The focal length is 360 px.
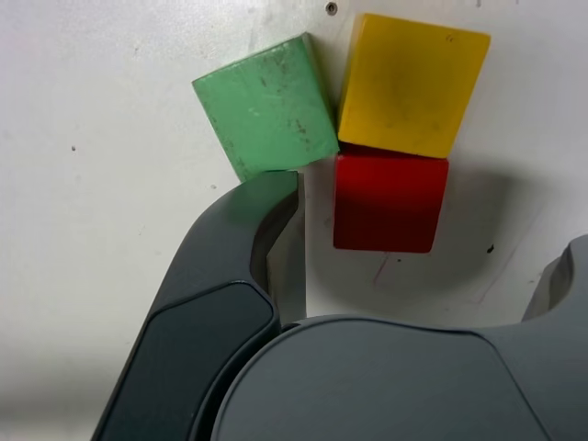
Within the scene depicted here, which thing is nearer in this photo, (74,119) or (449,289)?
(74,119)

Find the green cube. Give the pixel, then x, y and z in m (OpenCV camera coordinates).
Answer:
[267,104], at (-0.008, -0.040, 0.123)

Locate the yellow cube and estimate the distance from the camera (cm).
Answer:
(413, 83), 11.7 cm

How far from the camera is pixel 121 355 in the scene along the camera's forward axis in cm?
25.4

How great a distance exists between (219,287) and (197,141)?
4.39 inches

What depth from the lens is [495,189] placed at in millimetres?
171

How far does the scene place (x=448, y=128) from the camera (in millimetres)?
123

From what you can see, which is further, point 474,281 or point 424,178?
point 474,281

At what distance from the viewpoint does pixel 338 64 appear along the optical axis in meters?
0.15

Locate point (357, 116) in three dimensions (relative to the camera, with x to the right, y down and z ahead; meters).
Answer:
(0.023, -0.036, 0.124)

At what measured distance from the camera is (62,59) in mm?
156

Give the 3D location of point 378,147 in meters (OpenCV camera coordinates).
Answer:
(0.031, -0.026, 0.128)

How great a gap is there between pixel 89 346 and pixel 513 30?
0.30 metres

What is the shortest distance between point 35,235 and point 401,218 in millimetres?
203

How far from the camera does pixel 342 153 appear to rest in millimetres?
132

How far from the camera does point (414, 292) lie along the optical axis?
0.675ft

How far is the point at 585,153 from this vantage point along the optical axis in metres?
0.16

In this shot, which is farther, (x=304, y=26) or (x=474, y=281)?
(x=474, y=281)

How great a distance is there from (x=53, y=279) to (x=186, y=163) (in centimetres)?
12.5

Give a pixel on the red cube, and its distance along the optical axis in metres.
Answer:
(386, 201), 0.136 metres
